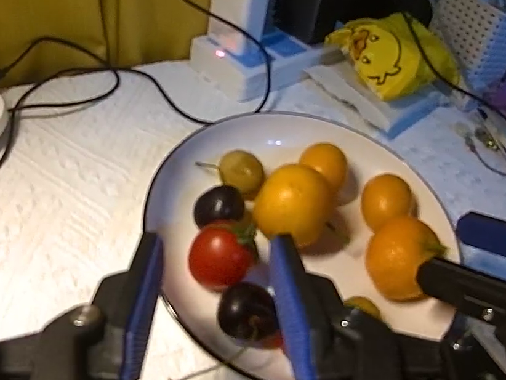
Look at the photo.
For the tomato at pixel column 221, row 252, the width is 2.9 cm.
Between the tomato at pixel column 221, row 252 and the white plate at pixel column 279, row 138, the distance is 10.5 cm.
